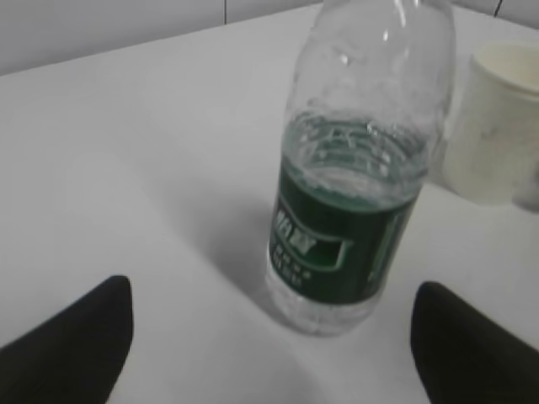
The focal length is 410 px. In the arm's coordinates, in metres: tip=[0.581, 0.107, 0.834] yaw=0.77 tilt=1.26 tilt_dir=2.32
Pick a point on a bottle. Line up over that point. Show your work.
Bottle: at (347, 189)
Going straight down, the gripper lands: below the image
Error right in the image ≈ 0.024 m
Error up in the image ≈ 0.034 m
Image right, in the arm's axes = (cos(yaw), sin(yaw)) = (cos(0.77), sin(0.77)) = (0.718, 0.696)
Image up, in the arm's axes = (-sin(yaw), cos(yaw)) = (-0.696, 0.718)
Move = error right × image right + error up × image up = 0.024 × (0.718, 0.696) + 0.034 × (-0.696, 0.718) = (-0.006, 0.041) m
Target = tip + move = (0.581, 0.107) + (-0.006, 0.041) = (0.575, 0.148) m
Length of the move = √((-0.006)² + 0.041²) = 0.041 m
Already lined up (within 0.02 m)? 0.041 ≥ 0.02, so no
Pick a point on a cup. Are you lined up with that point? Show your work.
Cup: at (493, 145)
Going straight down, the gripper lands: below the image
Error right in the image ≈ 0.136 m
Error up in the image ≈ 0.141 m
Image right, in the arm's axes = (cos(yaw), sin(yaw)) = (cos(0.77), sin(0.77)) = (0.718, 0.696)
Image up, in the arm's axes = (-sin(yaw), cos(yaw)) = (-0.696, 0.718)
Move = error right × image right + error up × image up = 0.136 × (0.718, 0.696) + 0.141 × (-0.696, 0.718) = (0.000, 0.196) m
Target = tip + move = (0.581, 0.107) + (0.000, 0.196) = (0.581, 0.303) m
Length of the move = √(0.000² + 0.196²) = 0.196 m
Lined up (within 0.02 m)? 0.196 ≥ 0.02, so no
